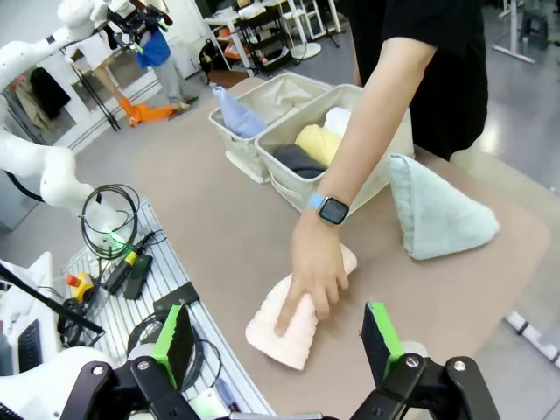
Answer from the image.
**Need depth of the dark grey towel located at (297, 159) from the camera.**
Roughly 662 millimeters.

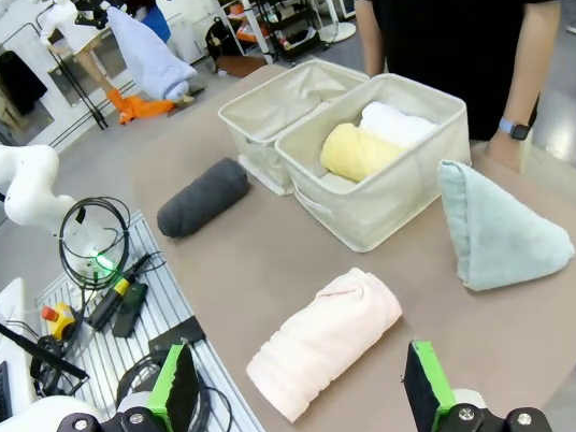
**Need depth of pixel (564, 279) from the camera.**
Roughly 462 millimeters.

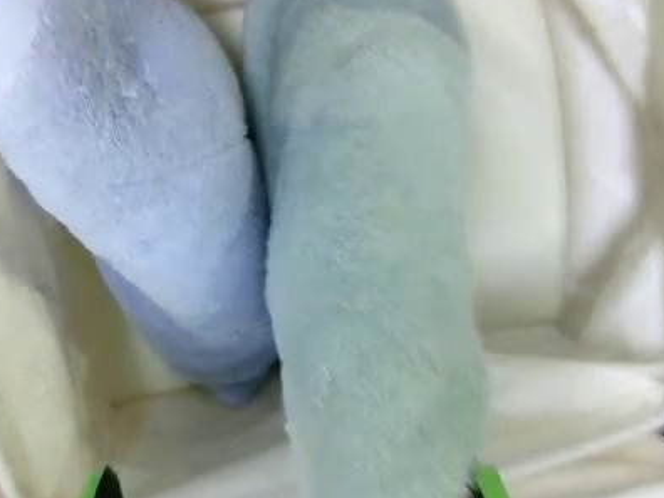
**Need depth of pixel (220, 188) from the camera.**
Roughly 202 millimeters.

